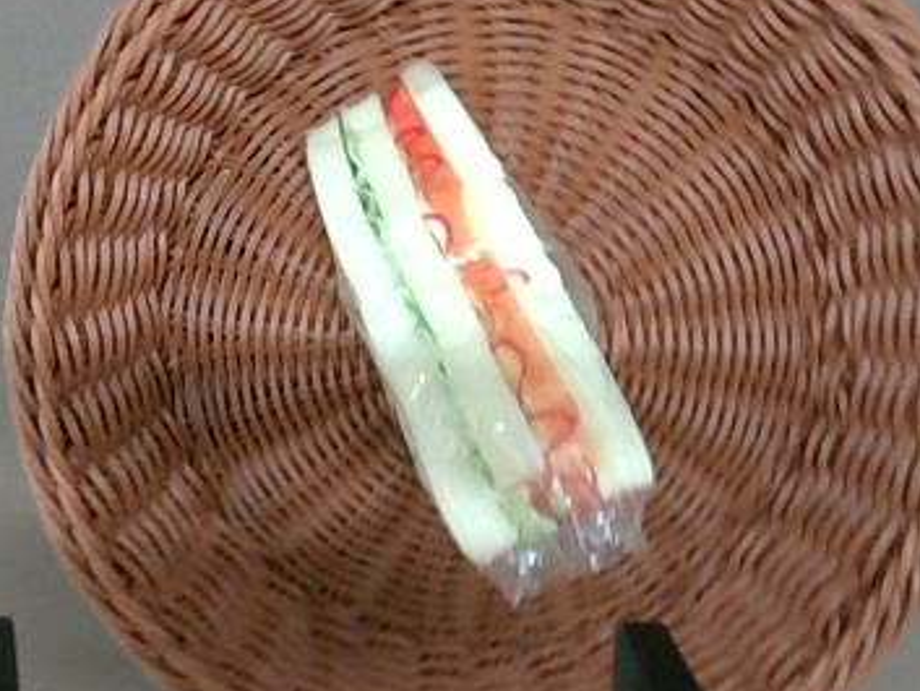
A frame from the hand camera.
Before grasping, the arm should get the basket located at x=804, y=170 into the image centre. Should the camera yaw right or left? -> Right.
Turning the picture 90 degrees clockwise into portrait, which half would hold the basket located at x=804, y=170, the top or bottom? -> Bottom.
